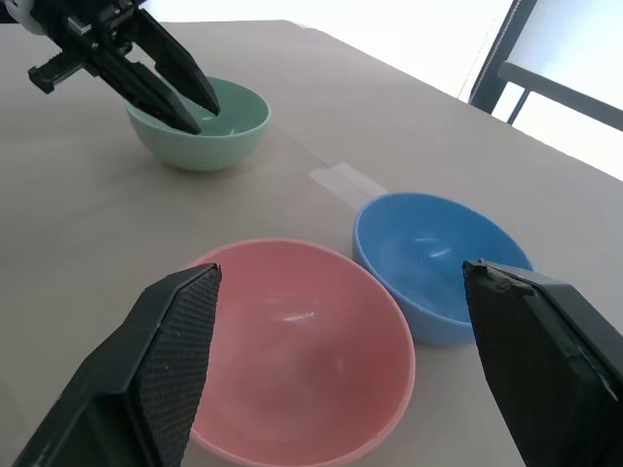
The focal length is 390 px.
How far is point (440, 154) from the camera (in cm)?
51.5
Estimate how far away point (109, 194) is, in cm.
32.4
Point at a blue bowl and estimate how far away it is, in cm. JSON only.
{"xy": [414, 240], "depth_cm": 32.6}
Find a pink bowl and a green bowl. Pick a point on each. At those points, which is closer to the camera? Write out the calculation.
Pink bowl: at (312, 367), depth ≈ 23.8 cm
Green bowl: at (245, 116), depth ≈ 39.8 cm
Compare the depths: 23.8 < 39.8
Answer: pink bowl
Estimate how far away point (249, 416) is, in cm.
20.8
